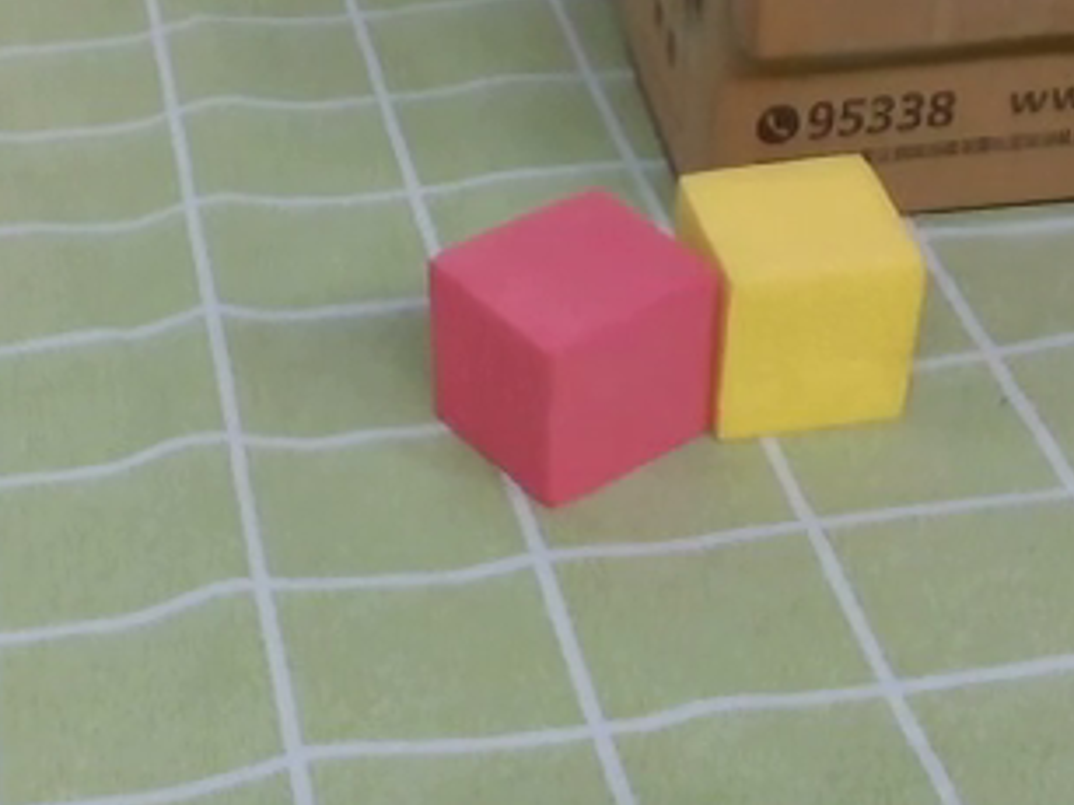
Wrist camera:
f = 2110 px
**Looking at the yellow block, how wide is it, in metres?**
0.037 metres.

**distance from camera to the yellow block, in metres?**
0.377 metres.

